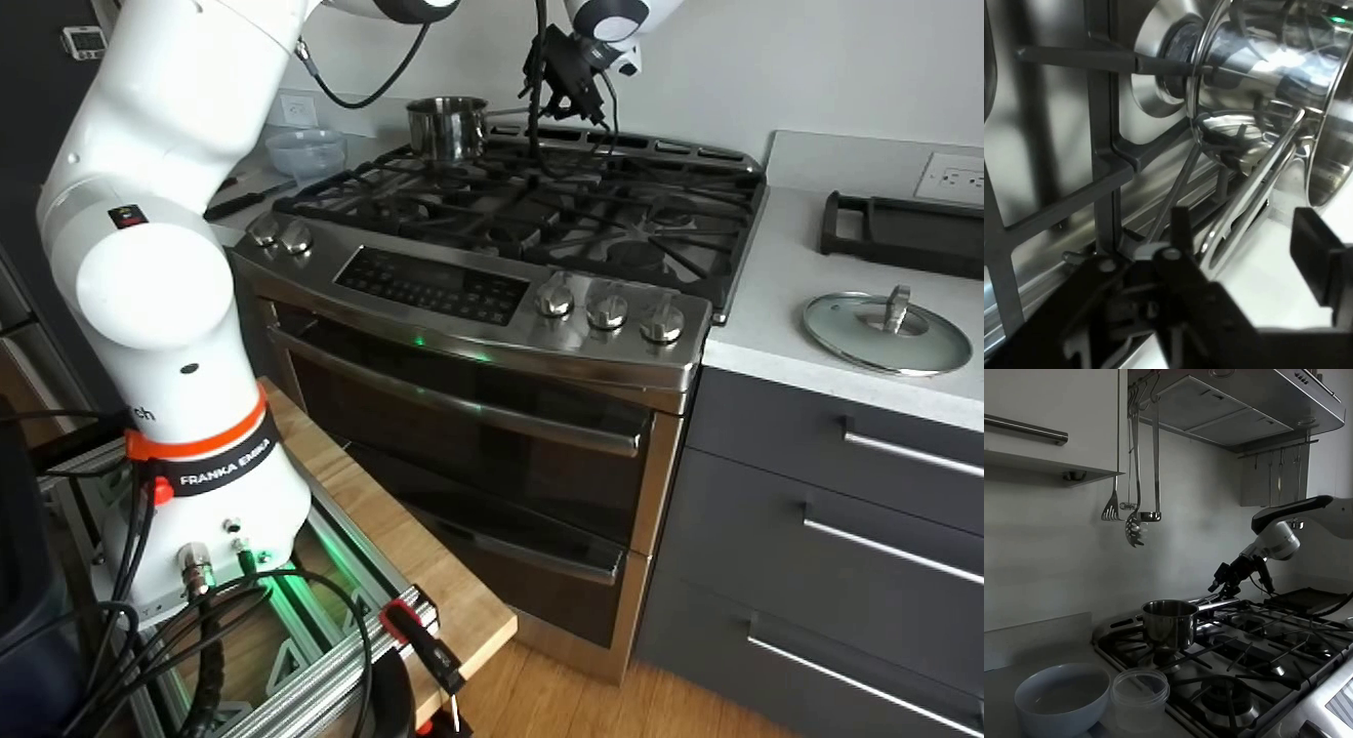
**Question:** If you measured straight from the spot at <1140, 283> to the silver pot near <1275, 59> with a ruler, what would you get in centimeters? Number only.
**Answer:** 18.3

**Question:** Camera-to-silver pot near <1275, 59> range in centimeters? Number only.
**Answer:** 25.3

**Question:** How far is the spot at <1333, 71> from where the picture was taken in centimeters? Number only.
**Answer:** 23.3

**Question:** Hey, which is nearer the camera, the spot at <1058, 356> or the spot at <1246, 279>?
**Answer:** spot at <1058, 356>

